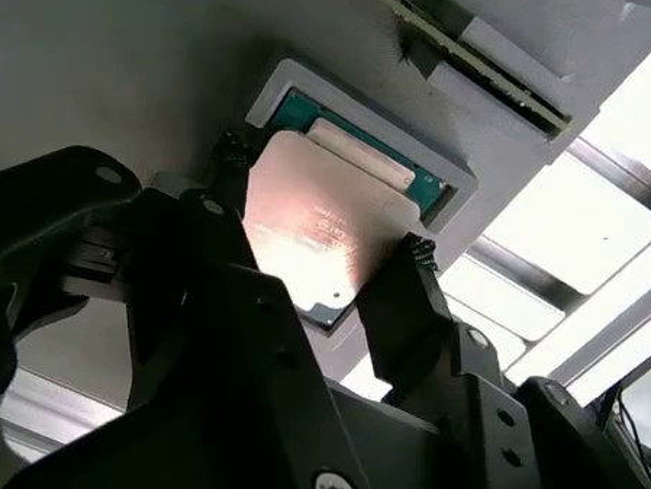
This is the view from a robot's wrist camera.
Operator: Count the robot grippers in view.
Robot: There is one gripper in view.
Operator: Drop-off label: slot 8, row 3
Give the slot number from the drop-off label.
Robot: The slot number is 8.
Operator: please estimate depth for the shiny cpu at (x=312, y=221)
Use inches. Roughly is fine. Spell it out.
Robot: Six inches
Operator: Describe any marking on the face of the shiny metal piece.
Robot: It has a few lines of faint, small printed text.
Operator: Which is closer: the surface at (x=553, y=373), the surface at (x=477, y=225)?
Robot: The surface at (x=477, y=225)
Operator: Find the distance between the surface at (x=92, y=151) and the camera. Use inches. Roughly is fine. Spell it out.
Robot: Four inches
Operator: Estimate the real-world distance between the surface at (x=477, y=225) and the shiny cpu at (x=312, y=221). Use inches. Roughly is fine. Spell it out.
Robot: Two inches
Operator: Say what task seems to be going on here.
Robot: A robot gripper seems to be picking up or placing a computer processor at a grey fixture.
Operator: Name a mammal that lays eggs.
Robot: The platypus is a mammal that lays eggs.
